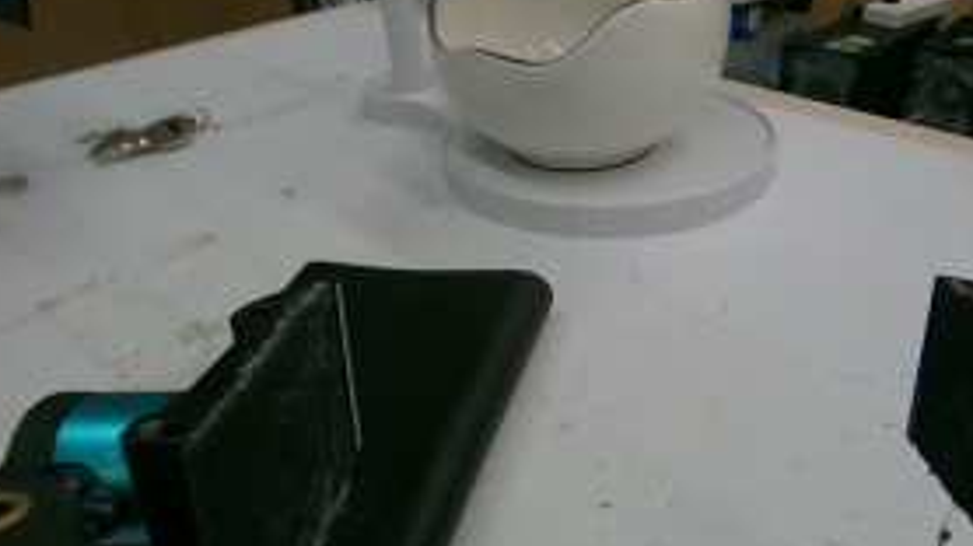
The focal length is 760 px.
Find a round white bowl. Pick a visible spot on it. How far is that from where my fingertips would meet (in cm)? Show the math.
Where the fingertips would meet: at (633, 411), depth ≈ 11.2 cm
Round white bowl: at (530, 12), depth ≈ 38.5 cm
Ahead = object depth - fingertip depth = 38.5 - 11.2 = 27.3 cm
Right of the fingertips ≈ -3.1 cm
Down from the fingertips ≈ -18.6 cm
Total distance = √(ahead² + right² + down²) = √(27.3² + (-3.1)² + (-18.6)²) = 33.2 cm
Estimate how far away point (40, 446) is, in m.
0.080
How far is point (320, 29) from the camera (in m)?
0.615
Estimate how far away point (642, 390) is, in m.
0.249
